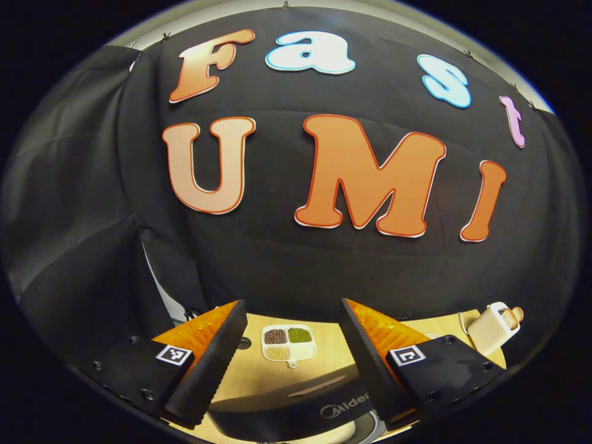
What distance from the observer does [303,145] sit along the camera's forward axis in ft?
1.406

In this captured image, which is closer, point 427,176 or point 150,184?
point 427,176

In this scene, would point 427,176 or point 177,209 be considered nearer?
point 427,176

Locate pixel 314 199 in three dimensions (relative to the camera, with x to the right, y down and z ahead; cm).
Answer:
(4.5, -6.3, 48.0)

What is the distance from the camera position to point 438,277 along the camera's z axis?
514mm

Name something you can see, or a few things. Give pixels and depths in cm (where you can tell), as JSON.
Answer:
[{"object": "toaster", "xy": [491, 328]}, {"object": "table", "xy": [327, 354], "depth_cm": 46.3}]

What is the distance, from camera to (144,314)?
60.2cm

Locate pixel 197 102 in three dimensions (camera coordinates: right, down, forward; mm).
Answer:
(-276, -386, 408)

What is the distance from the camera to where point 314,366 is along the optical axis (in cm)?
41.9

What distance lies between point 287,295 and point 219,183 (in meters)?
0.467

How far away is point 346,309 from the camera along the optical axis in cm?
13.0

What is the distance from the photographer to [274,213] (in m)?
0.518

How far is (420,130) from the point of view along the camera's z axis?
0.367 metres

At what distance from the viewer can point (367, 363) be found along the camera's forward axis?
2.87 inches

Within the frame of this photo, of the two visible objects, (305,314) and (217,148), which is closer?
(217,148)

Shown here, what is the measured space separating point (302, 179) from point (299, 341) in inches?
21.11

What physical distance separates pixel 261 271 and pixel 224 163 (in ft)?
1.301

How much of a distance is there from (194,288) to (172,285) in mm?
112
